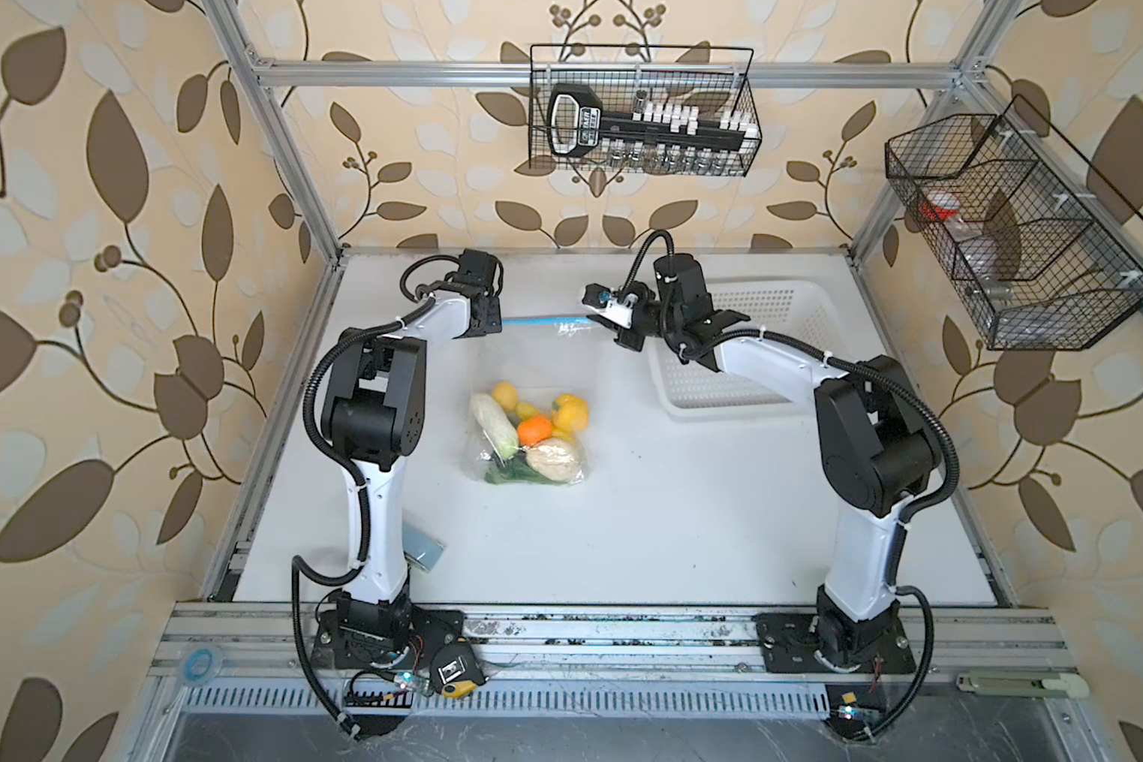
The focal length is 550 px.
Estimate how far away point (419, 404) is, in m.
0.610
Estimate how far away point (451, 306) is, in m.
0.730
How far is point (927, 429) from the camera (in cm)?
47.5
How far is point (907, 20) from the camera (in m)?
0.881
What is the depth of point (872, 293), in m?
1.218
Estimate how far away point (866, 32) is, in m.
0.900
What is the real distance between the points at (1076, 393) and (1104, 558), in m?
0.211
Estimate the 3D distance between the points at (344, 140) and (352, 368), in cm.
63.6
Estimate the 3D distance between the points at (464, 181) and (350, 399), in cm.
64.6
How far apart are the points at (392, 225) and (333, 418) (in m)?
0.715
